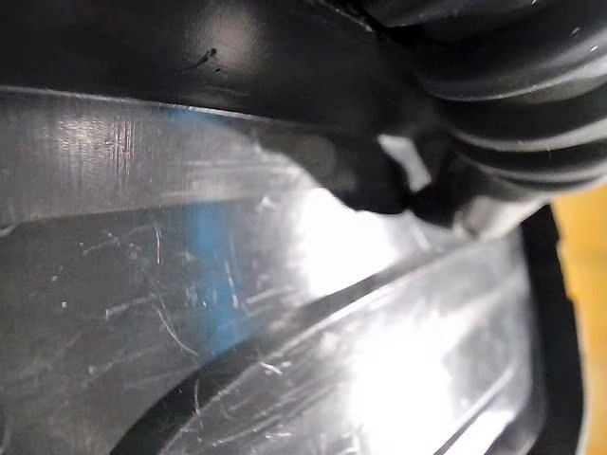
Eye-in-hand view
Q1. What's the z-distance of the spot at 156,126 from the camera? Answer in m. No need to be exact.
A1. 0.07m

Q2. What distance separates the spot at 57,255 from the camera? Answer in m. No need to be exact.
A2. 0.06m

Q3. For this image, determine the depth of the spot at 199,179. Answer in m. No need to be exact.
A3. 0.07m

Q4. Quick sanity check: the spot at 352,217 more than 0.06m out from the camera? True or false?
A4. true

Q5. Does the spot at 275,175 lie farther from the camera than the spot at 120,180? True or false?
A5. true

